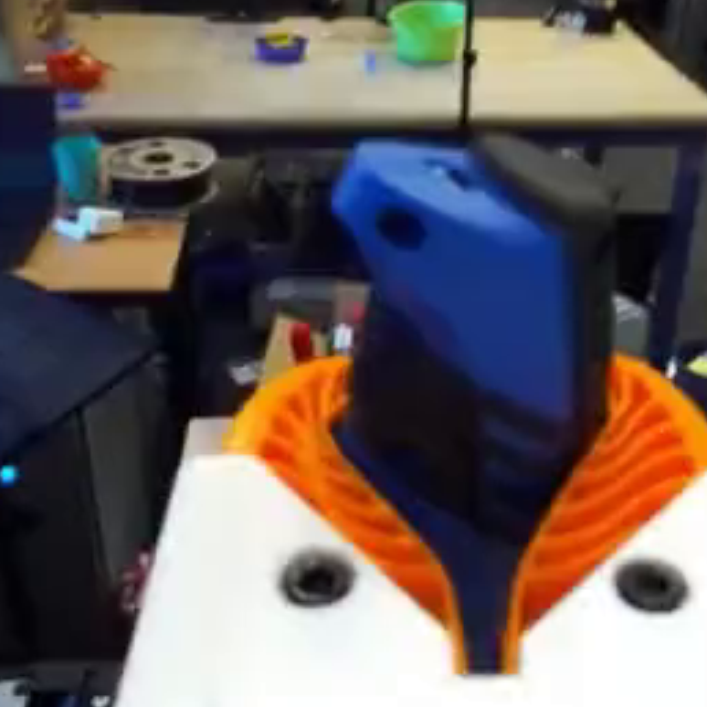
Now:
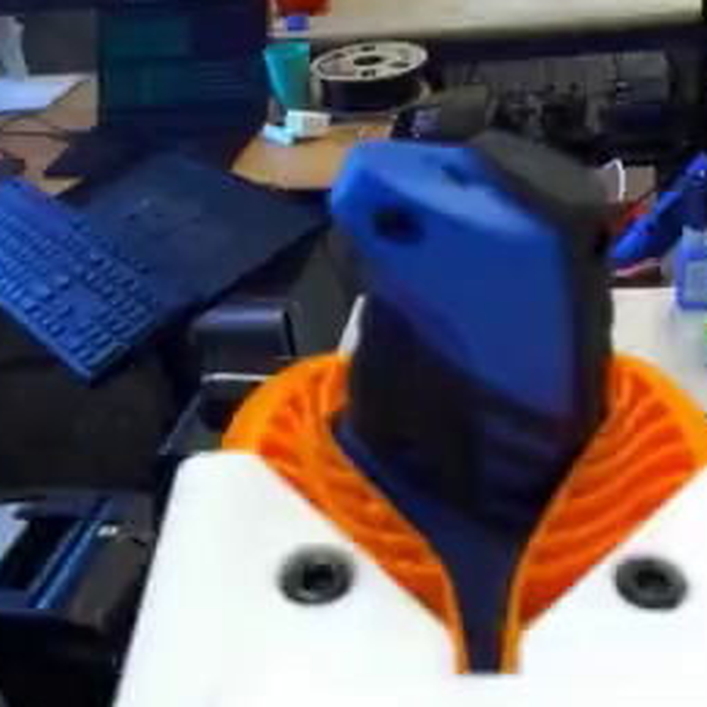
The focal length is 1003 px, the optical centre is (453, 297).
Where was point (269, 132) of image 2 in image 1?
[61, 227]
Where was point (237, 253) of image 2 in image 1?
[67, 377]
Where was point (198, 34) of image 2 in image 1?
out of view
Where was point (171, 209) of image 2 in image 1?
out of view
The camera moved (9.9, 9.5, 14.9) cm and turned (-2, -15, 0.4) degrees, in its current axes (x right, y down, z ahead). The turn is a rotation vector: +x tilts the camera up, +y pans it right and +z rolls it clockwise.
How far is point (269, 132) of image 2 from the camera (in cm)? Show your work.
Match in image 1: (61, 227)
Lens distortion: small
Without the rotation = (61, 227) rotated by (2, 15, -0.4) degrees = (340, 199)
Disparity in x = 340 - 269 = 71 px
Pixels from centre = 340 - 453 = -113 px
Depth = (focal length * move right - pixels from centre * move ahead) / disparity = (1003 * 9.9 - (-113) * 14.9) / 71 = (9929.7 - (-1683.7)) / 71 = 11613.4 / 71 = 163.6 cm
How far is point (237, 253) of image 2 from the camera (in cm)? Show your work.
Match in image 1: (67, 377)
Lens distortion: small
Without the rotation = (67, 377) rotated by (2, 15, -0.4) degrees = (348, 339)
Disparity in x = 348 - 237 = 111 px
Pixels from centre = 348 - 453 = -105 px
Depth = (focal length * move right - pixels from centre * move ahead) / disparity = (1003 * 9.9 - (-105) * 14.9) / 111 = (9929.7 - (-1564.5)) / 111 = 11494.2 / 111 = 103.6 cm
